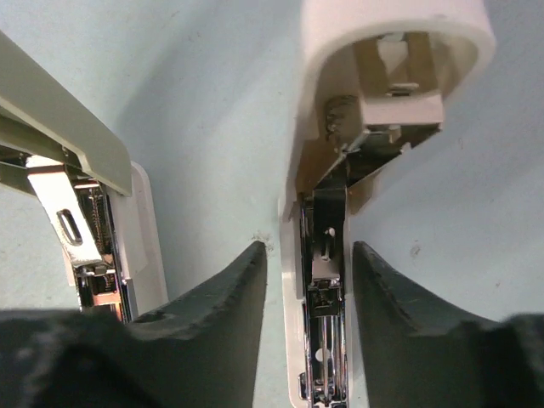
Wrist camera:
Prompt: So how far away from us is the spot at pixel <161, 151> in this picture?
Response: I'd estimate 157 mm.

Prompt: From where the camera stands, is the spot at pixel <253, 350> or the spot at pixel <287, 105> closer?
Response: The spot at pixel <253, 350> is nearer.

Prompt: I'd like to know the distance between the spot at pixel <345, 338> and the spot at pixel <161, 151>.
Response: Straight line: 106 mm.

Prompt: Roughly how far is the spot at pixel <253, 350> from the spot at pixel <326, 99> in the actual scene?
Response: About 78 mm, straight-line.

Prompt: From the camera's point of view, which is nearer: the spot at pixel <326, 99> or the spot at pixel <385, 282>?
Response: Pretty sure it's the spot at pixel <326, 99>.

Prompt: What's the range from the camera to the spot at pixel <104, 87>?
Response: Estimated at 153 mm.

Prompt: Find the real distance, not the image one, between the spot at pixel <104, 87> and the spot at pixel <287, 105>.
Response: Around 73 mm, point to point.

